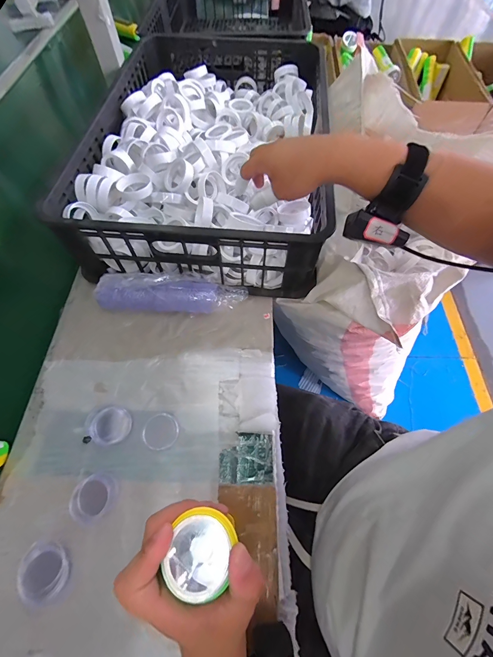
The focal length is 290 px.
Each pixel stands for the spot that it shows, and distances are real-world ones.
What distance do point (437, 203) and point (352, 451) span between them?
357 millimetres

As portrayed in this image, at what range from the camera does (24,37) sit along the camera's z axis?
0.96 m

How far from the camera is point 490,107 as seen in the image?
774 millimetres

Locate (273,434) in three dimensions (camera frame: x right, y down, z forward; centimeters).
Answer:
(3.5, 13.8, 38.1)

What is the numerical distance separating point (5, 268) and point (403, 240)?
92.3cm

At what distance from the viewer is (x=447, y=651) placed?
0.580 ft

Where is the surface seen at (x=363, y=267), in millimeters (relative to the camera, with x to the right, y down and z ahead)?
(163, -86, 410)

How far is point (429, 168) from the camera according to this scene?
0.29m

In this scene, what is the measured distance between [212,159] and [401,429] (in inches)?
21.89

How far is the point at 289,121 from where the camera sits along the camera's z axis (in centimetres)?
58.4

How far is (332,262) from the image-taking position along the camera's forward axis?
1.505 feet

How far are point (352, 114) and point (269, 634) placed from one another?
0.76 meters

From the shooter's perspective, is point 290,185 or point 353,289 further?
point 353,289

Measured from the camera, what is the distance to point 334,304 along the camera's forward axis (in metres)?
0.44

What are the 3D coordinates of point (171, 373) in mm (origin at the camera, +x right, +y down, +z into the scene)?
(-107, 63, 414)

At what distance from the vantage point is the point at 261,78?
68.5 centimetres

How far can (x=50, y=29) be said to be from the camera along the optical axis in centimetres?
98.1

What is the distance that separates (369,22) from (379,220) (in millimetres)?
1645

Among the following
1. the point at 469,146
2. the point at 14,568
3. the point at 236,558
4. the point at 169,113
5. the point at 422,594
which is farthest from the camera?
the point at 169,113

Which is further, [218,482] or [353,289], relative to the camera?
[353,289]

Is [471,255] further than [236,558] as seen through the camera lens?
Yes

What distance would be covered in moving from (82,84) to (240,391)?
1.55m

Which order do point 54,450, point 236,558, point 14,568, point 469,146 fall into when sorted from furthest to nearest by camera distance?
point 469,146
point 54,450
point 14,568
point 236,558
